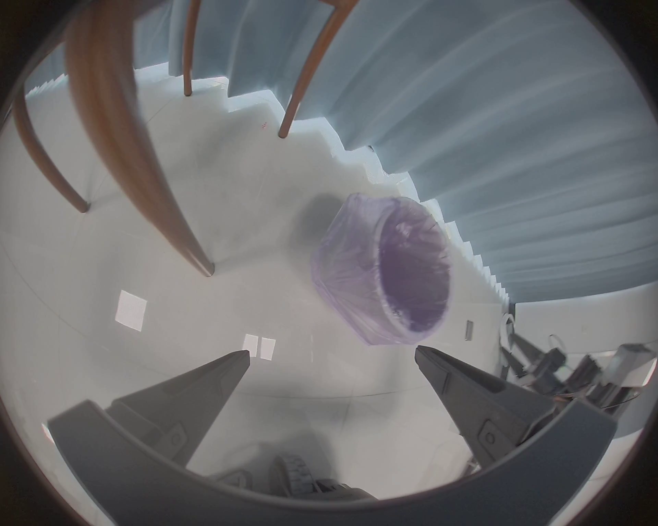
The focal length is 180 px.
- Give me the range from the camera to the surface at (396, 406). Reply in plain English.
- Close to 19.6 inches.
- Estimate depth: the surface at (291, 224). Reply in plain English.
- Its depth is about 16.8 inches.
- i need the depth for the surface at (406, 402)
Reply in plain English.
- Its depth is about 20.5 inches.
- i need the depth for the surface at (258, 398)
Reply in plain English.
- That's 12.7 inches.
